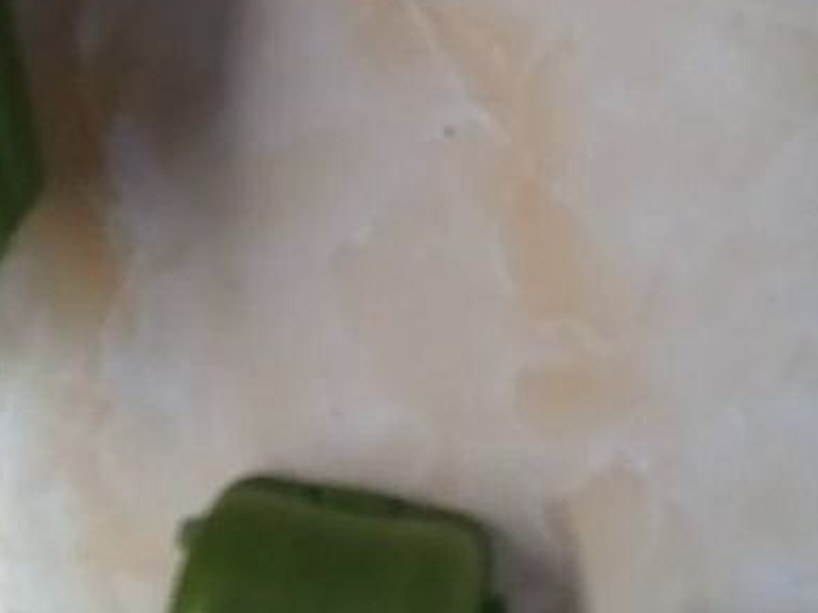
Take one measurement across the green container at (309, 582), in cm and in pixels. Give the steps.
True size ~ 2.7 cm
Edge pixels: (180, 580), (489, 580)
Size in pixels = 489 - 180 = 309 px
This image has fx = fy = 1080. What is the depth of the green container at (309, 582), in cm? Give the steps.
Depth = focal length * true size / size in pixels = 1080 * 2.7 / 309 = 9.4 cm
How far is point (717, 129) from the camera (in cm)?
11.4
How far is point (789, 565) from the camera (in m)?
0.10
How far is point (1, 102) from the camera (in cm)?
9.3
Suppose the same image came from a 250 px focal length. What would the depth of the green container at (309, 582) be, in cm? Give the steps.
Depth = focal length * true size / size in pixels = 250 * 2.7 / 309 = 2.2 cm
